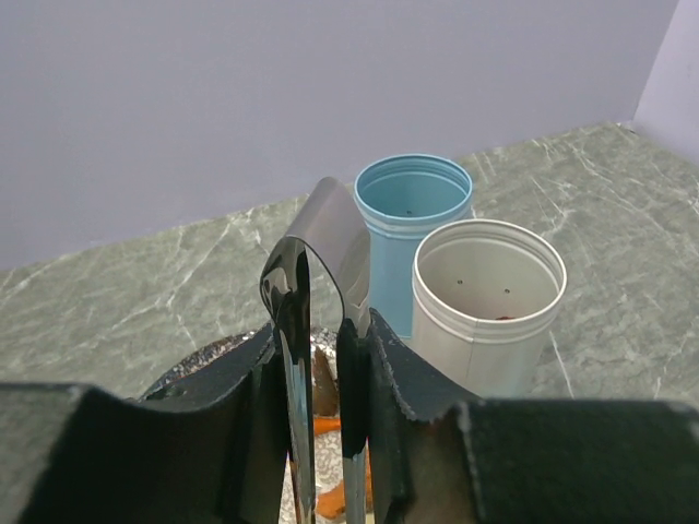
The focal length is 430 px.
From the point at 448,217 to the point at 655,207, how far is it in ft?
1.34

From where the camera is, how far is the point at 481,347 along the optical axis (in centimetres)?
28.3

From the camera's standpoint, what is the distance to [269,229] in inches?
23.63

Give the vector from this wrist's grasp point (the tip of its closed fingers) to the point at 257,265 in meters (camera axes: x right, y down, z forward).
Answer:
(-0.110, -0.016, 0.398)

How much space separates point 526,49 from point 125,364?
2.232 ft

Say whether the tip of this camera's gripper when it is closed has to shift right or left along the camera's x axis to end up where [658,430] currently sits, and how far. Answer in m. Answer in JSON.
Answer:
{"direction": "right", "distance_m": 0.029}

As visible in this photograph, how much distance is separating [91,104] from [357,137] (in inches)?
13.59

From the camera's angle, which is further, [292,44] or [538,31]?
[538,31]

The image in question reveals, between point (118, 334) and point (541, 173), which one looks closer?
point (118, 334)

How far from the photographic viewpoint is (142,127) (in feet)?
1.75

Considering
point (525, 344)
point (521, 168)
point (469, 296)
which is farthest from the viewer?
point (521, 168)

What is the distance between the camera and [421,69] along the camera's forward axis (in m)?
0.60

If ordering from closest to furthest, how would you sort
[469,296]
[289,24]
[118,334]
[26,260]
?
[469,296] → [118,334] → [289,24] → [26,260]

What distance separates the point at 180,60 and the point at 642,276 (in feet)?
1.95

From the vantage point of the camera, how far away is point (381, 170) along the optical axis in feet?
1.37

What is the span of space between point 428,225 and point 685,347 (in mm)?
296

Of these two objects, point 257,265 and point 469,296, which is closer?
point 469,296

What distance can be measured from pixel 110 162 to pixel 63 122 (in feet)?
0.21

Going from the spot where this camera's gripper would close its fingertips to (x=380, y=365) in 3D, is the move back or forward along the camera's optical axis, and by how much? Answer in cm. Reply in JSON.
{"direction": "back", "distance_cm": 5.5}

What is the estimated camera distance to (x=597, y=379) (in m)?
0.40

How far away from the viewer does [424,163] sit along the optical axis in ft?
1.37

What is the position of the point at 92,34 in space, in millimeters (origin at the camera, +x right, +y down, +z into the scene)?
(-277, -250, 458)

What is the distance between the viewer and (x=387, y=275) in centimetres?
39.3

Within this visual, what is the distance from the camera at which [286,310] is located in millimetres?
111

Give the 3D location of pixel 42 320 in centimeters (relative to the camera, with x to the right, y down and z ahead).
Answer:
(-36.5, 6.6, 50.4)

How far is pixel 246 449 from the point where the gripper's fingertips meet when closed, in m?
0.07

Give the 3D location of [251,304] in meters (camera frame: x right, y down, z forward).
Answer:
(-0.112, 0.046, 0.500)
